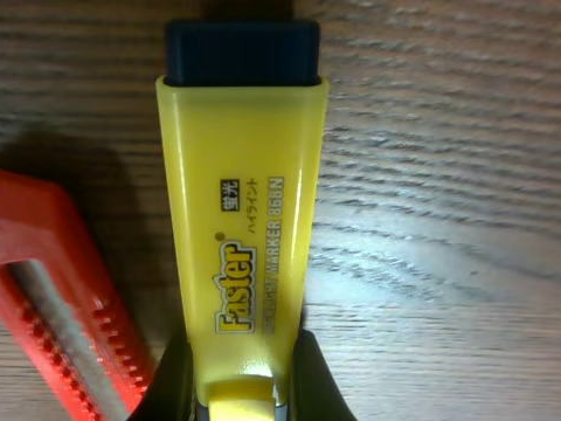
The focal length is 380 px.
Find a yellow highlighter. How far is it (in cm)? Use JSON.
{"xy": [241, 222], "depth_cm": 6.5}
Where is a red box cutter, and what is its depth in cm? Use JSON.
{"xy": [36, 291], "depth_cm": 8.7}
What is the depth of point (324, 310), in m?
0.09
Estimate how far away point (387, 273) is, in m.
0.09
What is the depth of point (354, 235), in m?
0.08
